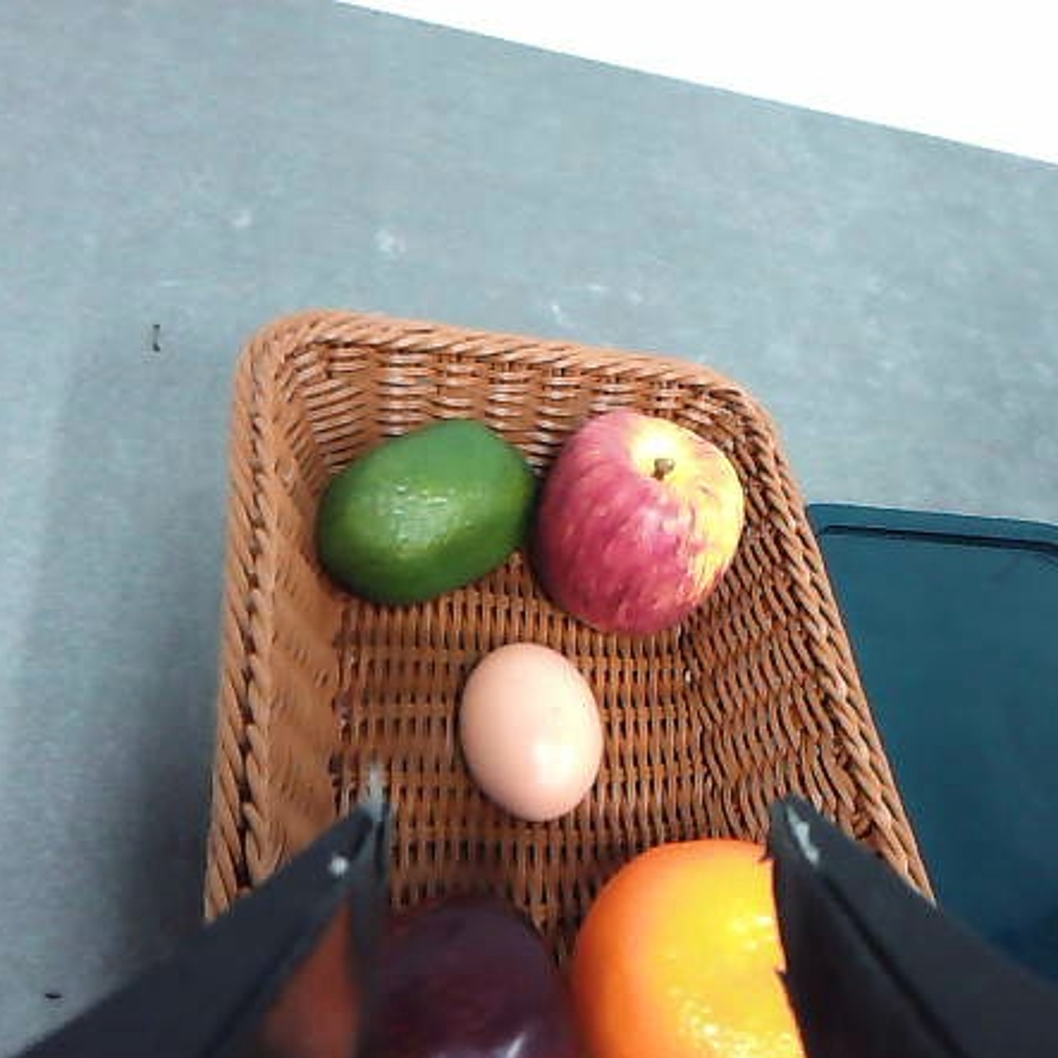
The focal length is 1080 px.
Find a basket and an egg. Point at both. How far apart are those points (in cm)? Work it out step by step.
Basket: pixel (734, 710), depth ≈ 37.9 cm
Egg: pixel (531, 729), depth ≈ 32.7 cm
Gap in the image plane ≈ 6.8 cm
Depth gap = 37.9 − 32.7 = 5.2 cm
Total distance = √(gap in the image plane² + depth gap²) = √(6.8² + 5.2²) = 8.6 cm
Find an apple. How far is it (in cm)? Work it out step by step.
Pixel: (638, 526)
Opposite edges: (602, 630), (671, 423)
Span in pixels = √((671 − 602)² + (630 − 423)²) = 218 px
Actual span ≈ 7.6 cm
Depth = focal length × actual span / span in pixels = 1080 × 7.6 / 218 = 37.7 cm
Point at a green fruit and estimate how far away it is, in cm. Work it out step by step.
Pixel: (426, 514)
Opposite edges: (320, 558), (529, 469)
Span in pixels = √((529 − 320)² + (558 − 469)²) = 227 px
Actual span ≈ 7.6 cm
Depth = focal length × actual span / span in pixels = 1080 × 7.6 / 227 = 36.2 cm
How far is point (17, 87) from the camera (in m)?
0.497
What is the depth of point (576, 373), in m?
0.405
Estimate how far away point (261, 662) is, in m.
0.294
